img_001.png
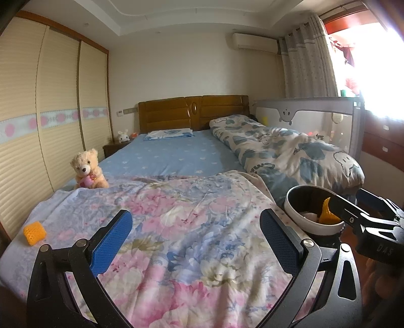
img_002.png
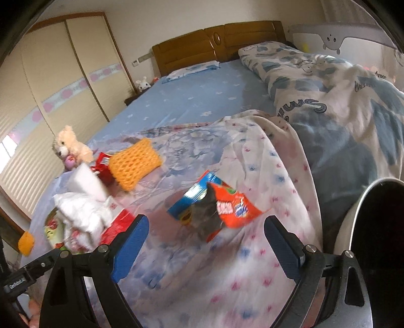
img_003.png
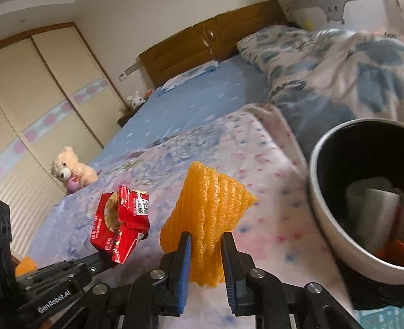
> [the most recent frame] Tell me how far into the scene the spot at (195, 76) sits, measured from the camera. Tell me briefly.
Around 1.68 metres.
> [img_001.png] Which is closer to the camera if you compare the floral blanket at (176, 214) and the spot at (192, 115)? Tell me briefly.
Closer: the floral blanket at (176, 214)
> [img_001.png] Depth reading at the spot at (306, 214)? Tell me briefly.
Looks like 0.34 metres.
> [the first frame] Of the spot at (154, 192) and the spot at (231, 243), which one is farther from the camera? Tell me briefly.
It would be the spot at (154, 192).
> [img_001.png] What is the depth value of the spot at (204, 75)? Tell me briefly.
Estimated at 2.18 metres.
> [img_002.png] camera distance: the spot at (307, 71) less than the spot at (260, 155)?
no
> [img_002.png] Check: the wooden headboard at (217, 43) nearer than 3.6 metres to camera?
yes
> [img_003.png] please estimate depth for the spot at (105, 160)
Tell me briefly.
Approximately 0.91 metres.
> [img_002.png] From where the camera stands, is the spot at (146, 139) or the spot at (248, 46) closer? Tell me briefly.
It's the spot at (146, 139).
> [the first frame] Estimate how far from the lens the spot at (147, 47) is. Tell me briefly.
2.00 metres, roughly.
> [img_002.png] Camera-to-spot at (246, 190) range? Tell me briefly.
That's 0.17 metres.
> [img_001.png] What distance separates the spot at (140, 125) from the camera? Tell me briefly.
I'd estimate 2.36 metres.
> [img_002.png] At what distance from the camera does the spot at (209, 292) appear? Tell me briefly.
That's 0.10 metres.
